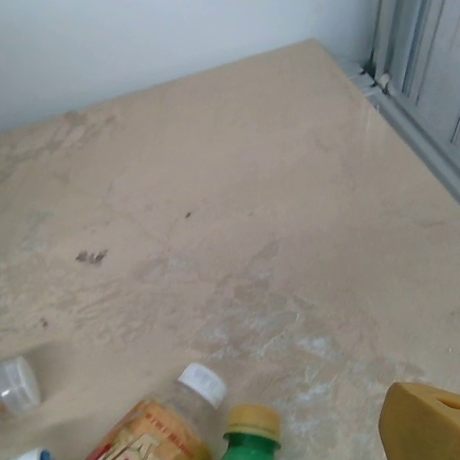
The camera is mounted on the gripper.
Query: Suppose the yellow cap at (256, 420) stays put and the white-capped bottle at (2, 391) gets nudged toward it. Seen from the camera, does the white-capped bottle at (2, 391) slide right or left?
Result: Right.
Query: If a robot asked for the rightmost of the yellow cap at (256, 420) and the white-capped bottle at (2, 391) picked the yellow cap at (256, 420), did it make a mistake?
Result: No.
